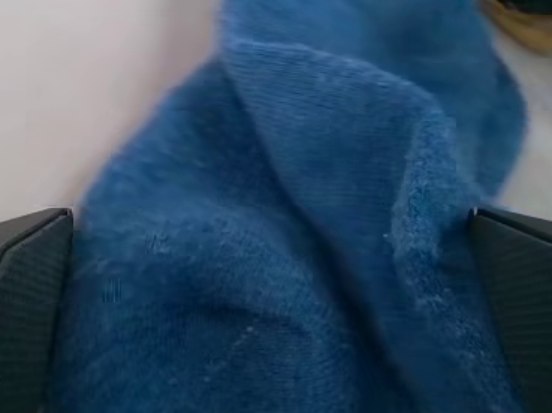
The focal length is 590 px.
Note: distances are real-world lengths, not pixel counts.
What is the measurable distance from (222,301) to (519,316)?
0.044 meters

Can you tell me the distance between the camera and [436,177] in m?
0.100

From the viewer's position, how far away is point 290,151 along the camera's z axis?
0.351 feet

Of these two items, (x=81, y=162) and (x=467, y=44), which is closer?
(x=81, y=162)

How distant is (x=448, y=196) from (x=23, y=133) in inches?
3.11

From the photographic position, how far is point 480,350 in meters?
0.094

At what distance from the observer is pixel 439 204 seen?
0.100 m

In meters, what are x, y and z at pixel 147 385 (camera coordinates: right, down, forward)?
(-0.019, 0.027, 0.087)

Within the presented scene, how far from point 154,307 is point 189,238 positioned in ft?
0.039

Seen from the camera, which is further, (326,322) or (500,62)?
(500,62)

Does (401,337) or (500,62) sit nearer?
(401,337)

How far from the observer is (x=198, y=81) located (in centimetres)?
11.7

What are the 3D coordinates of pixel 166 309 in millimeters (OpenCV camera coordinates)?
(-17, 16, 92)

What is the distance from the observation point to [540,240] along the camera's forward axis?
85 millimetres

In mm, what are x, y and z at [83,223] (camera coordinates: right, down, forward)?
(-32, 3, 95)

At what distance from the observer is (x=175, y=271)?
0.302ft

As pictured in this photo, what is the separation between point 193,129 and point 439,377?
2.38 inches

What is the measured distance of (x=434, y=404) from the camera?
9.9cm

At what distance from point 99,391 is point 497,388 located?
59mm

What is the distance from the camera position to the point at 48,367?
8.4 centimetres
